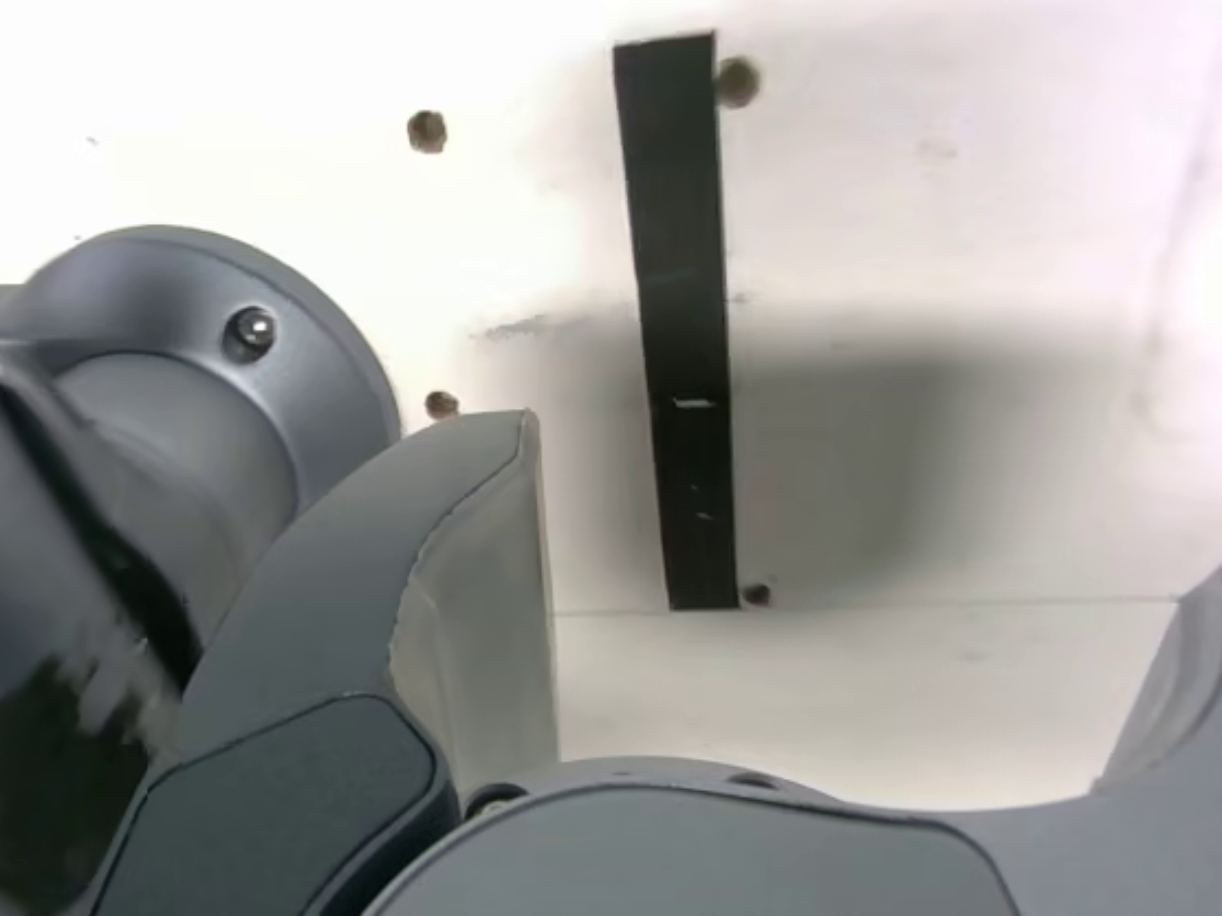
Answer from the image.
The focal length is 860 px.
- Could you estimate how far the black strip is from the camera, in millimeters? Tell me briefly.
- The estimated depth of the black strip from the camera is 200 mm.
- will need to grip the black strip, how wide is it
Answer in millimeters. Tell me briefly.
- The width of the black strip is 20 mm.
